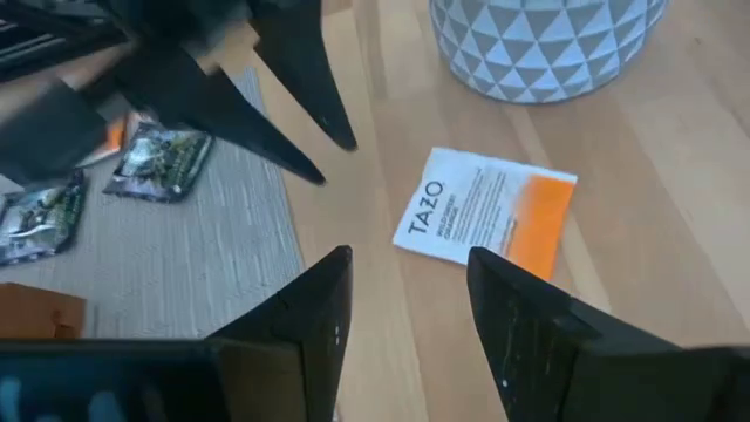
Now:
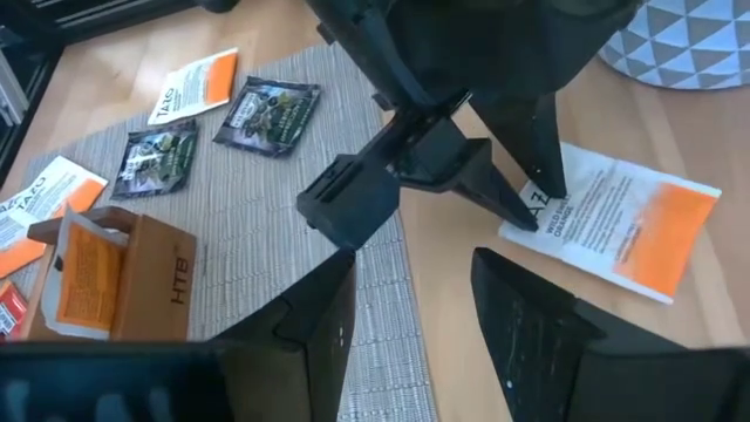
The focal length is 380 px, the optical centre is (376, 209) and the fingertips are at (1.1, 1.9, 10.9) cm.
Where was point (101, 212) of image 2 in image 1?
out of view
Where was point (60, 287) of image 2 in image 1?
out of view
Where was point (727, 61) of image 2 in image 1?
[545, 77]
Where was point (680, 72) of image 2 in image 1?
[515, 87]
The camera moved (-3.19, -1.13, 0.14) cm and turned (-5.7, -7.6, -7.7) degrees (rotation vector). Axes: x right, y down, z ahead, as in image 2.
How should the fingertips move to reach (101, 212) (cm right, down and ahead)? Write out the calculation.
Match in image 1: out of view, so can't triangulate
Estimated depth: about 22.4 cm
Right of the camera: about -16.4 cm
Down from the camera: about 0.2 cm
Offset = (right, down, depth) - fingertips = (-16.4, 0.2, 22.4) - (1.1, 1.9, 10.9) = (-17.5, -1.7, 11.5) cm
Between the fingers? no
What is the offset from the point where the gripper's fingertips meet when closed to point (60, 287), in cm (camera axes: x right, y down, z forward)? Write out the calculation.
Match in image 1: out of view, so can't triangulate
Estimated depth: about 18.3 cm
Right of the camera: about -15.4 cm
Down from the camera: about 3.8 cm
Offset = (right, down, depth) - fingertips = (-15.4, 3.8, 18.3) - (1.1, 1.9, 10.9) = (-16.5, 1.9, 7.4) cm
Between the fingers? no
